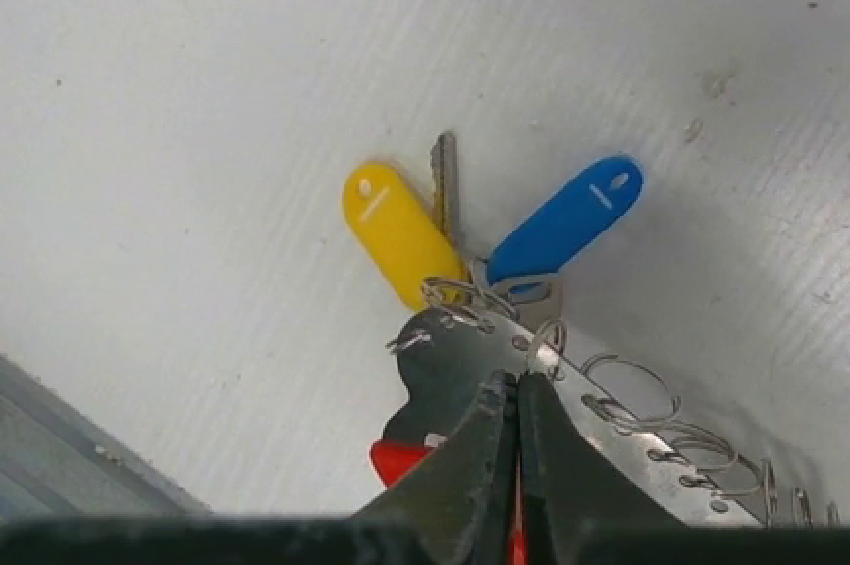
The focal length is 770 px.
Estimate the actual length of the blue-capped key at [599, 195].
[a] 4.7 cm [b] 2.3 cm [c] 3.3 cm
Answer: a
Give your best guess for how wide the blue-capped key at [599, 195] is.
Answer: 1.5 cm.
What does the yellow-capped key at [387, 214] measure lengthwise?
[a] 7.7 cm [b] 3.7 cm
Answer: b
